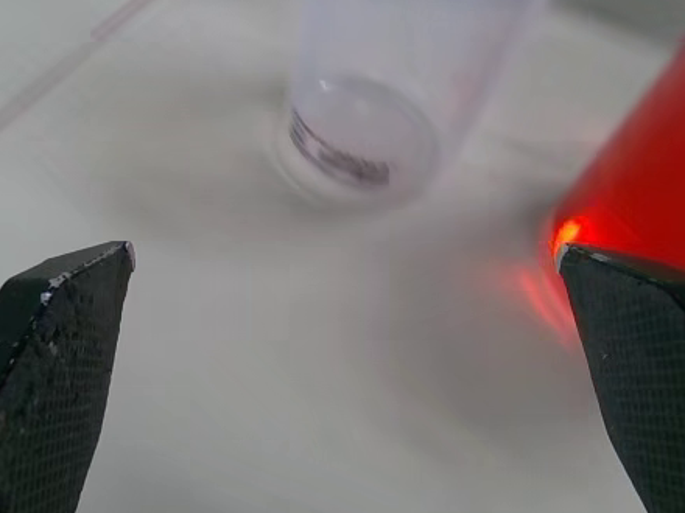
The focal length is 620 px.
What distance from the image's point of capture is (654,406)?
0.262ft

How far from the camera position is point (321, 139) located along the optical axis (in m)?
0.20

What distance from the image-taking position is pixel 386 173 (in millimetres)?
206

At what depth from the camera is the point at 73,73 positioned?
21.8cm

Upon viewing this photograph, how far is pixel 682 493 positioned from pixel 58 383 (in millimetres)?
73

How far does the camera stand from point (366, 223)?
21.0cm

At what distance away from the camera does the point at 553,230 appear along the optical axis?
21.4 centimetres

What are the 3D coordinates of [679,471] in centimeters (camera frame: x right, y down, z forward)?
(3.9, 2.5, 7.5)

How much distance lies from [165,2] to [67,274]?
0.21 metres

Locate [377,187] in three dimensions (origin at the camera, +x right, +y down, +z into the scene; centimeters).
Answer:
(1.2, -2.4, 21.1)

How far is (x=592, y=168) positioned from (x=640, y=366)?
119mm

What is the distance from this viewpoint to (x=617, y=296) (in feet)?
0.29

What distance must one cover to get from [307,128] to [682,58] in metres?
0.10

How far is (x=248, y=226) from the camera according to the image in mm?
202

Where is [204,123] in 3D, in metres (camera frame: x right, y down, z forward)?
(-0.050, -0.048, 0.219)

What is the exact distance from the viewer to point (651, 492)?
0.266 feet
